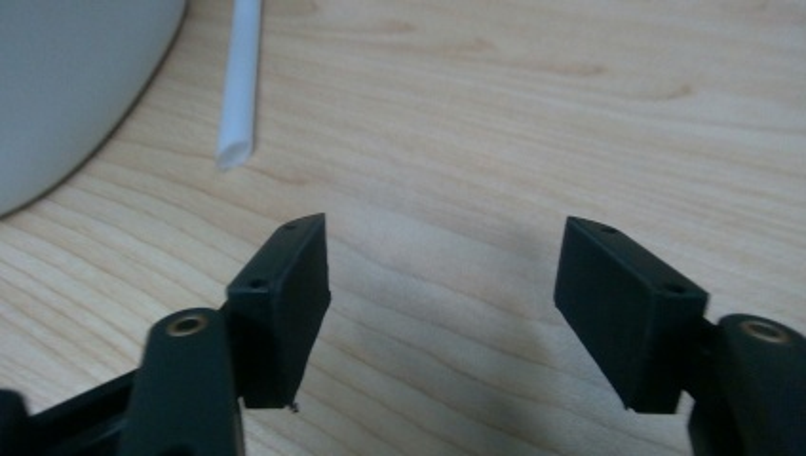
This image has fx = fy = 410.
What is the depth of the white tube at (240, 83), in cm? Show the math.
Real span ~ 1.2 cm
Opposite edges: (225, 82), (257, 86)
Apparent span = sqrt((257 - 225)**2 + (86 - 82)**2) = 32 px
Depth = focal length * real span / apparent span = 410 * 1.2 / 32 = 15.4 cm
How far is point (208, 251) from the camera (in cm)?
13.4
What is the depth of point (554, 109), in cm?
15.8
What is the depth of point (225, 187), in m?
0.15
